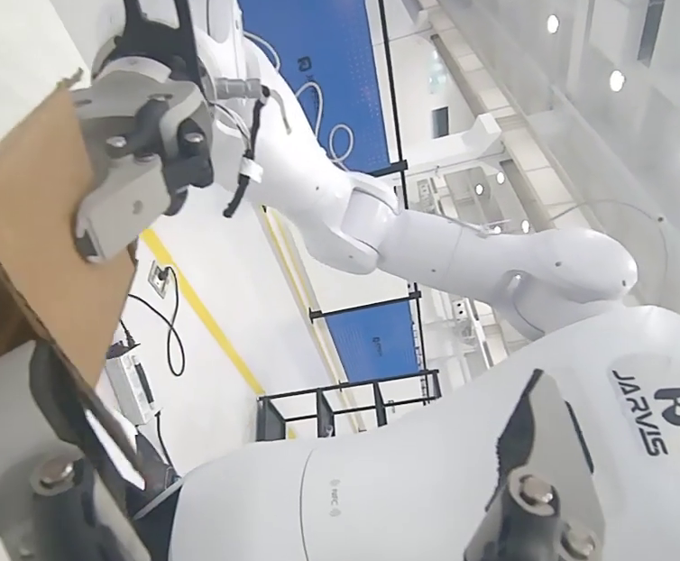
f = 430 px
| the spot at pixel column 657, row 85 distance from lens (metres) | 4.3 |
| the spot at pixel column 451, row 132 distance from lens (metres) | 6.3 |
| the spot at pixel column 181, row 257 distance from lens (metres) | 2.0 |
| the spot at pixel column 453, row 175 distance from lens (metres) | 6.2 |
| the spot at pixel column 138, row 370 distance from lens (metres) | 1.4 |
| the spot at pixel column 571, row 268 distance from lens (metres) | 0.5 |
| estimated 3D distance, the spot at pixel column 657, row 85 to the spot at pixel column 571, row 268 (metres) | 5.0 |
